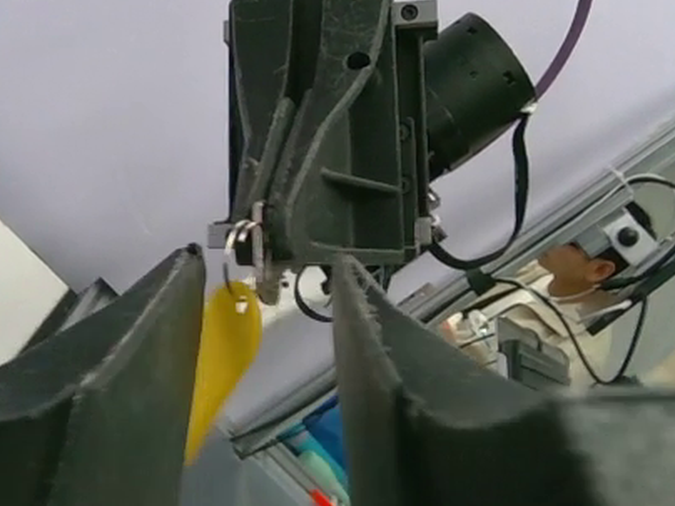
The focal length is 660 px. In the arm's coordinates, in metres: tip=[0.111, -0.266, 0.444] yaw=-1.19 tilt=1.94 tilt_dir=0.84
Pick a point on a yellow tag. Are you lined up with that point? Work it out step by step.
Yellow tag: at (231, 331)
Spot straight below the gripper: (263, 265)
Offset right in the picture ≈ 0.004 m
Offset up in the picture ≈ -0.010 m
Picture right, in the arm's axes = (cos(yaw), sin(yaw)) = (cos(-1.19), sin(-1.19)) = (0.372, -0.928)
Picture up, in the arm's axes = (-sin(yaw), cos(yaw)) = (0.928, 0.372)
Move = offset right × picture right + offset up × picture up = 0.004 × (0.372, -0.928) + (-0.010) × (0.928, 0.372) = (-0.008, -0.007) m
Goal = tip + move = (0.111, -0.266) + (-0.008, -0.007) = (0.103, -0.273) m
Distance to move = √((-0.008)² + (-0.007)²) = 0.011 m
Lined up (within 0.02 m)? 0.011 < 0.02, so yes
